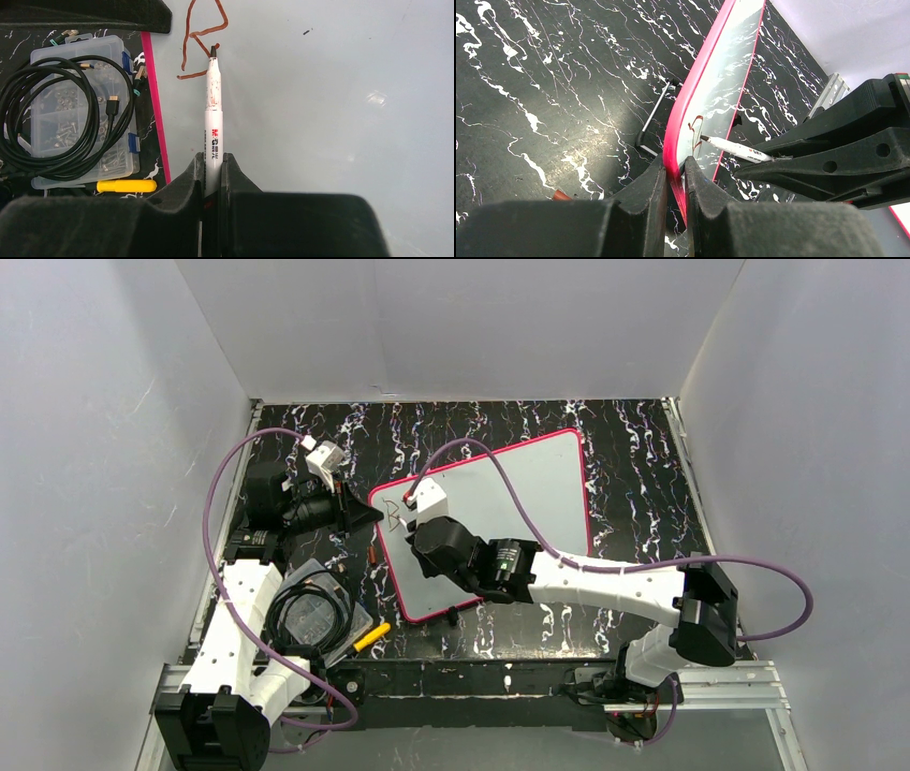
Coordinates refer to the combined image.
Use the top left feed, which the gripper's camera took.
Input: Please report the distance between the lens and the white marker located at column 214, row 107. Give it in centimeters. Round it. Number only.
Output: 12
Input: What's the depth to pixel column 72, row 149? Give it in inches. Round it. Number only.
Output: 11
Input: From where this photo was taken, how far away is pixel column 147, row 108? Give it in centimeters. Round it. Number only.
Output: 35
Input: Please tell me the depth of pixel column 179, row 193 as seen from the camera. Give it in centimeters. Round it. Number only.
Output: 8
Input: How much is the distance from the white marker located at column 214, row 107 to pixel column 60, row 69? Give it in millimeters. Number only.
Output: 294
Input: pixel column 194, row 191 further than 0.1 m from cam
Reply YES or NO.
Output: NO
